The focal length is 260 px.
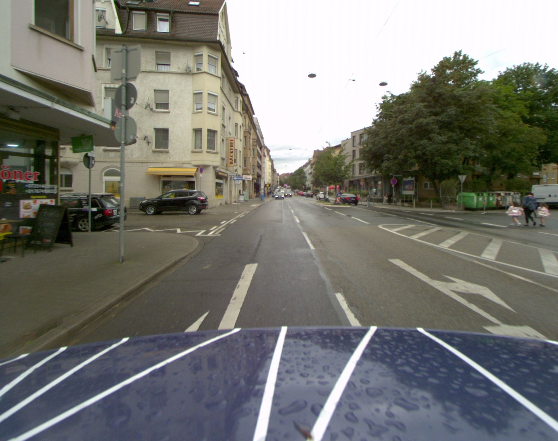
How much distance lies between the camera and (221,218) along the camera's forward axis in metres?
16.3

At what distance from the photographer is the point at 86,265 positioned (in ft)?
19.1

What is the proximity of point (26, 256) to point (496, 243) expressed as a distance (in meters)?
13.1

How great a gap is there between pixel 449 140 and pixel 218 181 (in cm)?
2178

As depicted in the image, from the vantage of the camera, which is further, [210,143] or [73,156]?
[210,143]

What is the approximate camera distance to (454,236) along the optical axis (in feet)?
32.0

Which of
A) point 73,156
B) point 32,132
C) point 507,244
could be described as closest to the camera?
point 32,132

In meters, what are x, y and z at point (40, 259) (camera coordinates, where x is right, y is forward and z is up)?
(-5.25, 6.06, -0.83)

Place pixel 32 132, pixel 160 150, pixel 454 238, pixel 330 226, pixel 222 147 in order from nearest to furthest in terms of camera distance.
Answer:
pixel 32 132
pixel 454 238
pixel 330 226
pixel 160 150
pixel 222 147

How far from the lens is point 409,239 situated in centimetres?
894

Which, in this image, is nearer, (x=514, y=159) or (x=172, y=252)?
(x=172, y=252)

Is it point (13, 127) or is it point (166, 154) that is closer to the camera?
point (13, 127)

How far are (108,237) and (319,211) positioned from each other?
14.7m

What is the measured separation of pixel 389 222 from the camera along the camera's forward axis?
13.9m

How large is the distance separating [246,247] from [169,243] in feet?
8.59

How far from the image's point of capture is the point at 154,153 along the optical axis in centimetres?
2133

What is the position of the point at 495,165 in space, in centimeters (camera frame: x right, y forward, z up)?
(2314, 2724, 584)

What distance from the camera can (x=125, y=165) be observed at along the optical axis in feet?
69.9

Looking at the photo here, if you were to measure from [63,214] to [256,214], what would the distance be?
12830 mm

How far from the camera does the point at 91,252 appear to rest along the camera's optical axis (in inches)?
273

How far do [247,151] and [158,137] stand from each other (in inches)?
737

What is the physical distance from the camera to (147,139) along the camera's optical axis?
21132 mm

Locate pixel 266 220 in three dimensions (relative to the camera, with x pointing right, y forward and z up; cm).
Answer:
(-65, 1419, 2)
